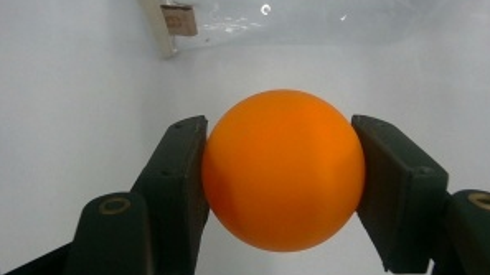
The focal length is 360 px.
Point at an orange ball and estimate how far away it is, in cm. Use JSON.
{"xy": [284, 168], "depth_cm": 8.6}
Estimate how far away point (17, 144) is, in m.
0.254
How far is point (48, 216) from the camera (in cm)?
24.9
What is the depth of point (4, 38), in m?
0.261
